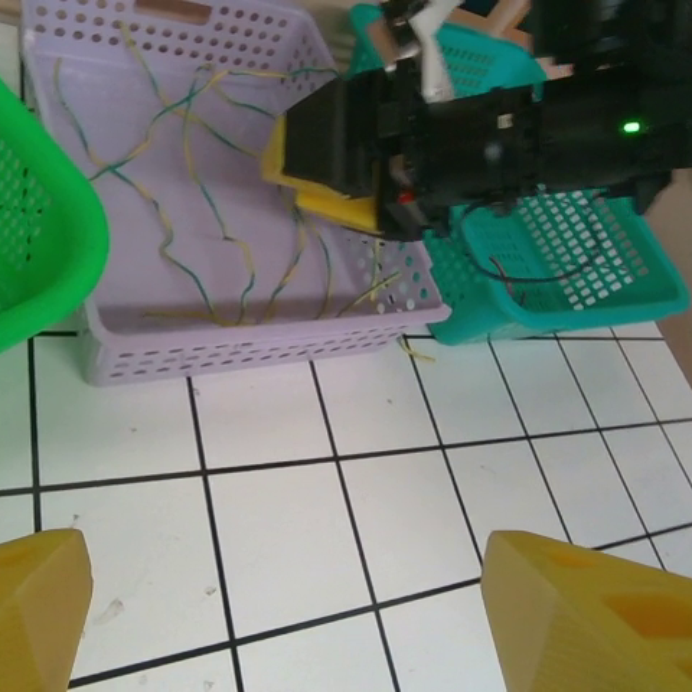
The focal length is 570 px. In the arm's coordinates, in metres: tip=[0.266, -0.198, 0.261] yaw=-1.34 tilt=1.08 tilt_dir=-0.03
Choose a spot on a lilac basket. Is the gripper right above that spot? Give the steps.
Lilac basket: at (131, 345)
Going straight down, the gripper lands at: (70, 653)
Offset right in the image ≈ -0.005 m, after correcting for the viewing angle (in raw pixels, the point is right of the landing spot)
Offset up in the image ≈ 0.136 m
Image right, in the arm's axes = (cos(yaw), sin(yaw)) = (cos(-1.34), sin(-1.34)) = (0.229, -0.973)
Image up, in the arm's axes = (-sin(yaw), cos(yaw)) = (0.973, 0.229)
Move = offset right × image right + offset up × image up = -0.005 × (0.229, -0.973) + 0.136 × (0.973, 0.229) = (0.131, 0.036) m
New position = tip + move = (0.266, -0.198) + (0.131, 0.036) = (0.397, -0.162) m
Distance to move = √(0.131² + 0.036²) = 0.136 m
Lined up (within 0.02 m)? 0.136 ≥ 0.02, so no
